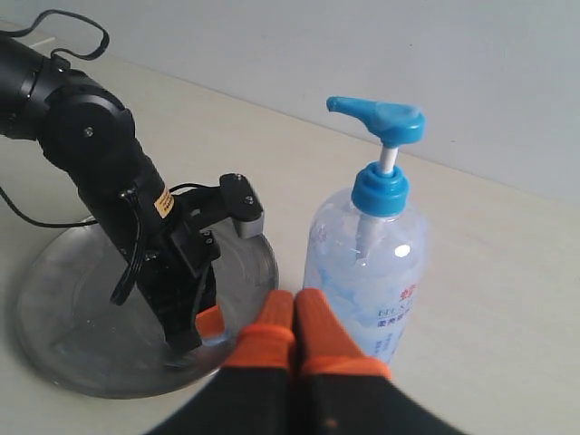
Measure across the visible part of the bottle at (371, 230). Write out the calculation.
Real size ≈ 7.9 cm
Opposite edges: (312, 222), (426, 238)
Size in the image = √((426 − 312)² + (238 − 222)²) = 115 px
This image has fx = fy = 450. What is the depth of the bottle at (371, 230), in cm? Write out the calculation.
Distance from the camera = focal length × real size / size in the image = 450 × 7.9 / 115 = 30.9 cm
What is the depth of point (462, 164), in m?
0.674
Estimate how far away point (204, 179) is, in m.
0.627
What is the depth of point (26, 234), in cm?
52.8
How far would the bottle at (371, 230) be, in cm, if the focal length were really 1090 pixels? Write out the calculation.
Distance from the camera = focal length × real size / size in the image = 1090 × 7.9 / 115 = 74.9 cm
